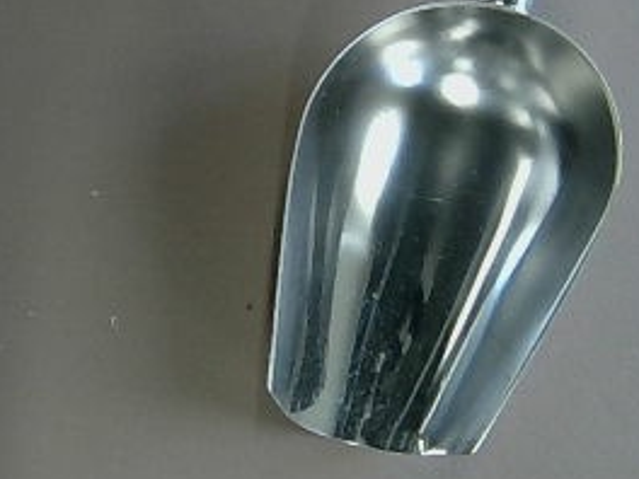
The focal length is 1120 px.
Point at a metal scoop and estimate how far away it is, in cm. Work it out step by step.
Position in the image: (453, 165)
Opposite edges: (378, 27), (619, 135)
Size in the image = √((619 − 378)² + (135 − 27)²) = 264 px
True size ≈ 7.8 cm
Distance from the camera = focal length × true size ÷ size in the image = 1120 × 7.8 ÷ 264 = 33.1 cm
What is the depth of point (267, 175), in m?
0.37
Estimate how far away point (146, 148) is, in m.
0.37
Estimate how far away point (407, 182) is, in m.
0.35
